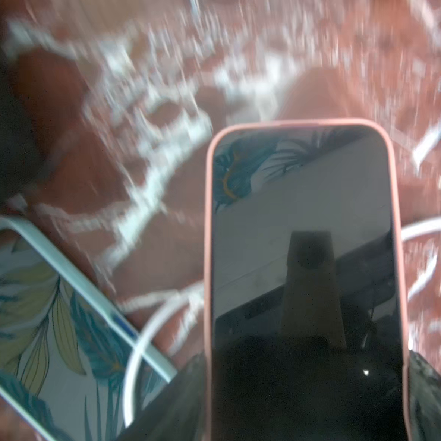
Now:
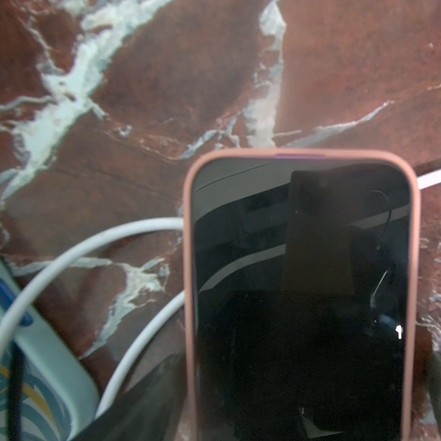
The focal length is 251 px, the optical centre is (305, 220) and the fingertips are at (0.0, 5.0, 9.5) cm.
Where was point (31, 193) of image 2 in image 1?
[127, 263]
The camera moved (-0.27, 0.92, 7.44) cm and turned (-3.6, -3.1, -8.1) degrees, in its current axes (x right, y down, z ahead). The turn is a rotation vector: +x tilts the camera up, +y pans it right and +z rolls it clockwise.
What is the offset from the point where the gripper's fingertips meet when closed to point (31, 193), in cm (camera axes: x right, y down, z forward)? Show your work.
Match in image 1: (127, 263)
Lens distortion: small
Without the rotation = (127, 263) rotated by (3.6, 3.1, 8.1) degrees = (145, 222)
Parallax in x = 145 - 31 = 114 px
Pixels from centre = 145 - 305 = -160 px
Depth = (focal length · move right - pixels from centre · move ahead) / parallax = (251 · (-0.27) - (-160) · 7.44) / 114 = (-67.77 - (-1190.4)) / 114 = 1122.63 / 114 = 9.8 cm
Right of the camera = (x - centre x) · depth / focal length = (31 - 305) · 9.8 / 251 = -10.7 cm
Down from the camera = (y - centre y) · depth / focal length = (193 - 220) · 9.8 / 251 = -1.1 cm
From the fingertips = (right, down, depth) - fingertips = (-10.7, -1.1, 9.8) - (0.0, 5.0, 9.5) = (-10.7, -6.1, 0.3) cm
Is that point where the fingertips would close? no
